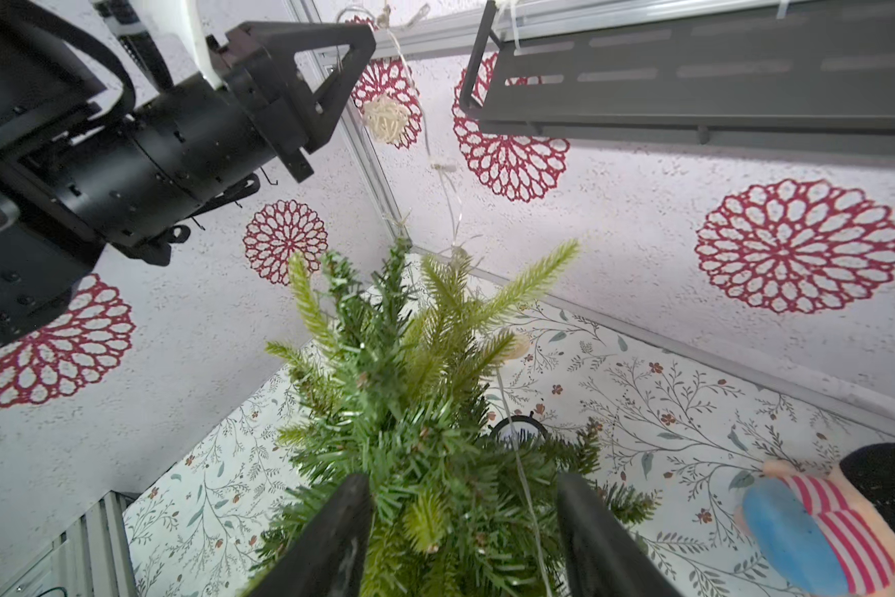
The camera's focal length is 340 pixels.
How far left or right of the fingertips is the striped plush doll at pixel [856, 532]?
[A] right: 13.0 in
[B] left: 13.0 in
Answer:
[A]
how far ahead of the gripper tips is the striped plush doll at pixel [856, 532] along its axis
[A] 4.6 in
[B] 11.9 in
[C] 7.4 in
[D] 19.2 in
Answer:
[A]
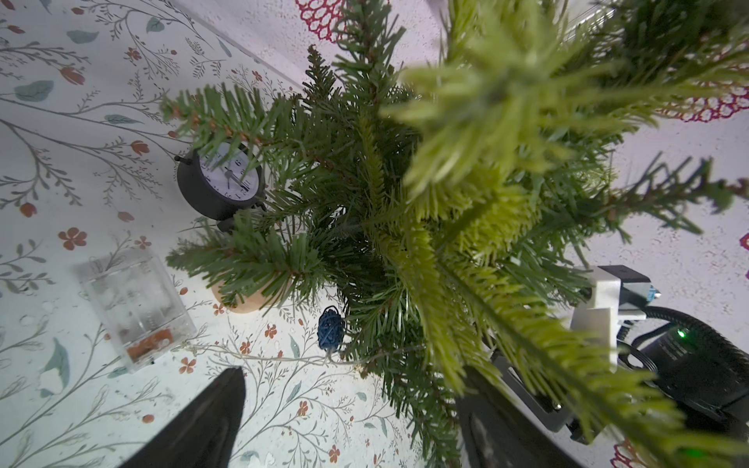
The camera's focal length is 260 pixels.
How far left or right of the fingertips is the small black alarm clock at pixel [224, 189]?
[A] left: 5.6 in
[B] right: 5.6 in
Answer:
[A]
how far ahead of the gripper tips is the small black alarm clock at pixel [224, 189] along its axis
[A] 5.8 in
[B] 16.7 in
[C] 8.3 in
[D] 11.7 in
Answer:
[C]
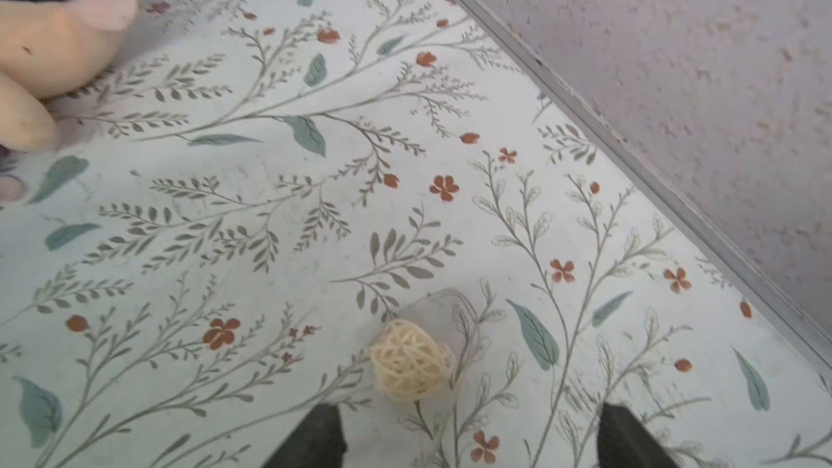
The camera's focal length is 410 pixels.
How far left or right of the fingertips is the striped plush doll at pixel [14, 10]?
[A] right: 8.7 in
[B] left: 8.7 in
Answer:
[B]
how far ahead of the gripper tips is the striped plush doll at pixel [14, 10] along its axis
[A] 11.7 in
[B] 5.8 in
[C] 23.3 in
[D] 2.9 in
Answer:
[B]
